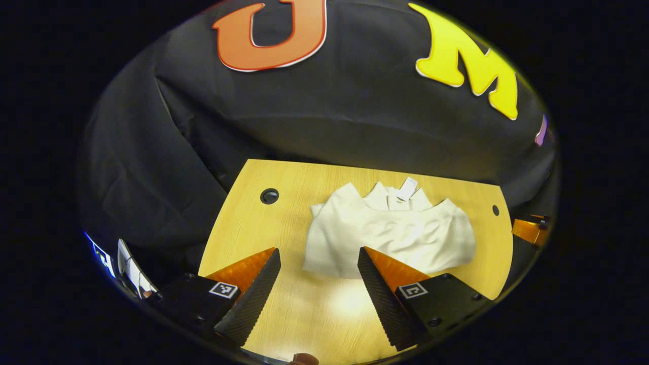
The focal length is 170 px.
Prompt: Depth to the point at [435, 160], please. (Unit: cm)
Response: About 39.4 centimetres

Prompt: State how much farther from the camera the point at [210, 217] is than the point at [257, 160]. (Unit: cm)
Response: About 10.8 centimetres

Prompt: The point at [241, 129] is how far from the camera in cm?
Response: About 42.3 centimetres

